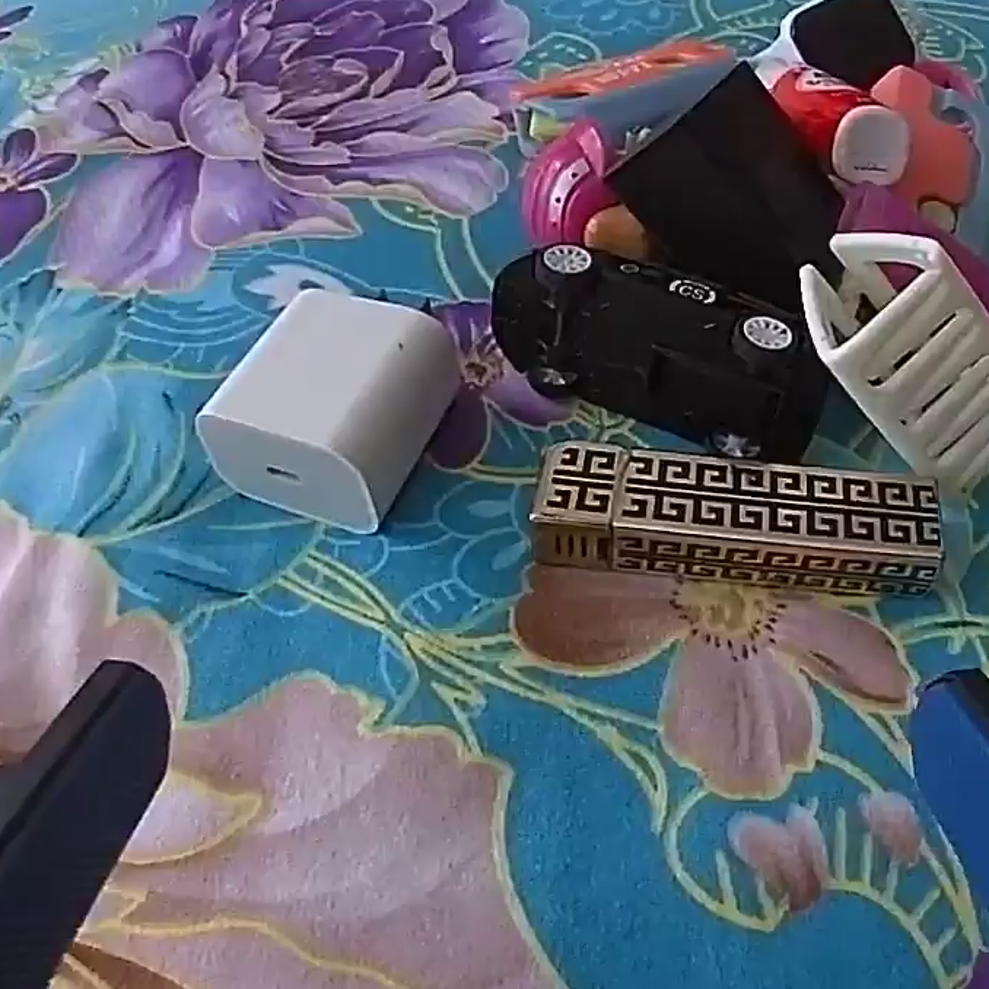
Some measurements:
Prompt: Getting the white charger block at 318,422 to the gold-and-black patterned case at 610,508 means moving it which way on screen, right or left?
Response: right

Prompt: Is the glossy black toy car on the right-hand or left-hand side of the white charger block at 318,422 in this picture?
Response: right

Prompt: Vertical direction only, in the image: which way is the gold-and-black patterned case at 610,508 from the glossy black toy car, up or down?
Response: down

Prompt: Is the 9 cm opening of the gripper wide enough for the white charger block at 318,422? Reply YES or NO.
Response: YES

Prompt: Is the gold-and-black patterned case at 610,508 less than 1 cm wide from edge to edge? Reply YES or NO.
Response: NO

